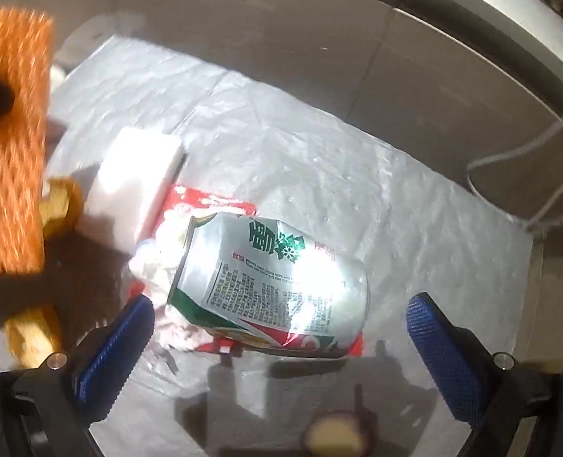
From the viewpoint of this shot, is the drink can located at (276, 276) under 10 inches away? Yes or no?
Yes

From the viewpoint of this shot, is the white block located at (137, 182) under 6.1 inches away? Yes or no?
No

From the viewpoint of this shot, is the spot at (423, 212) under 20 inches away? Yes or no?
Yes

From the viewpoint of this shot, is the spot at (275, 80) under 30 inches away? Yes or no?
Yes

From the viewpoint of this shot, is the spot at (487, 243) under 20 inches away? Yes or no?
Yes

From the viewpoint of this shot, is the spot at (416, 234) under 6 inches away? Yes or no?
No

